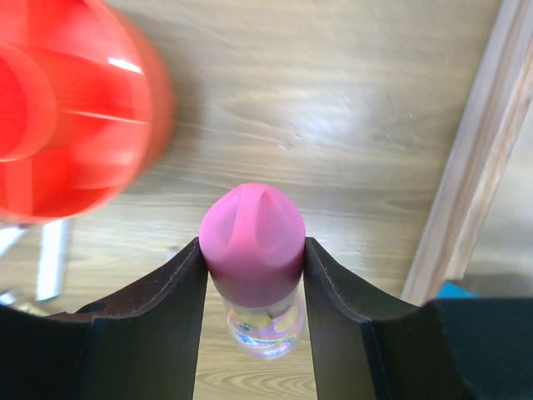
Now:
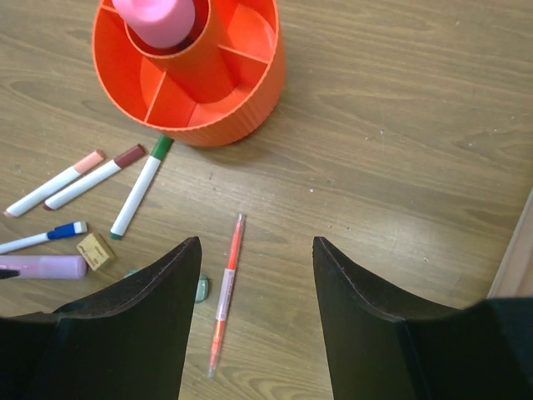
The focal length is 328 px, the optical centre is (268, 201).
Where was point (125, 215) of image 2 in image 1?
[50, 275]
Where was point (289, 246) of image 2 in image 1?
hidden
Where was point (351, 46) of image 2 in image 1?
[246, 37]
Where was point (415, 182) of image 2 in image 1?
[337, 184]
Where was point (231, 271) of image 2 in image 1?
hidden
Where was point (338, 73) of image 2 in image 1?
[237, 75]
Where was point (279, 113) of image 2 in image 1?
[182, 135]
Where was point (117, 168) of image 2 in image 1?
[22, 231]
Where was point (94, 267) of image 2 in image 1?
hidden
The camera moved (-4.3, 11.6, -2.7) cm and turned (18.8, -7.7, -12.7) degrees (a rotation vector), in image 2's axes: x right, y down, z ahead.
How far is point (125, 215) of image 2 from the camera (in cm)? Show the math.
Match in image 1: (50, 275)
Lens distortion: small
Without the rotation = (50, 275) rotated by (-18.8, 7.7, 12.7) degrees = (67, 339)
Disparity in y = 339 − 215 = 124 px
Pixels from centre = 339 − 201 = 138 px
Depth = (focal length × move down − pixels from centre × move ahead) ÷ disparity = (328 × 11.6 − 138 × (-2.7)) ÷ 124 = (3804.8 − (-372.6)) ÷ 124 = 4177.4 ÷ 124 = 33.7 cm
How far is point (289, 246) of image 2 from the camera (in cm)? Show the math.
Match in image 1: hidden, so can't triangulate
Depth ≈ 31.3 cm
